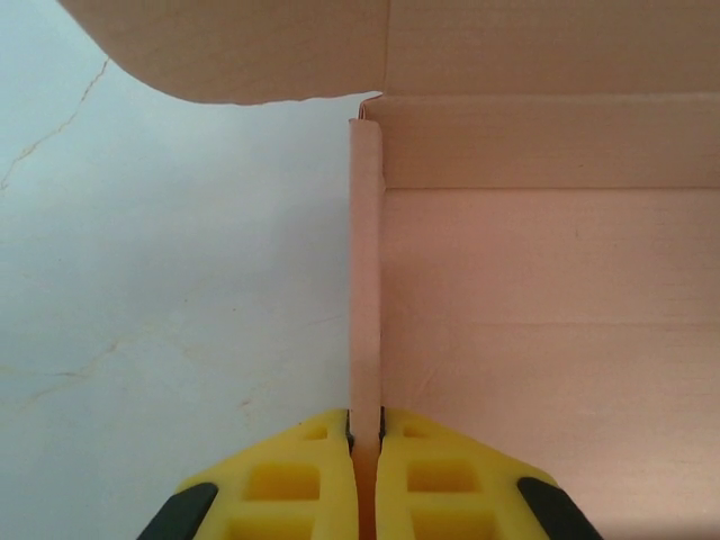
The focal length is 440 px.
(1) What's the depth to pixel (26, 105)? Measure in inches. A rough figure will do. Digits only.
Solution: 6
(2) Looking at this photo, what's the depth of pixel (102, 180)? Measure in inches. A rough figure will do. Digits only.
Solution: 5
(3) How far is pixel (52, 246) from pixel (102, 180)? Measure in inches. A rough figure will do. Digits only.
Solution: 1
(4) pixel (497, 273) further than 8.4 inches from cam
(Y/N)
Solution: N
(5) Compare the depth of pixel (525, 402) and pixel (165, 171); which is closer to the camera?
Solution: pixel (525, 402)
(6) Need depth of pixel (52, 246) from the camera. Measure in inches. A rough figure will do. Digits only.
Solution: 5
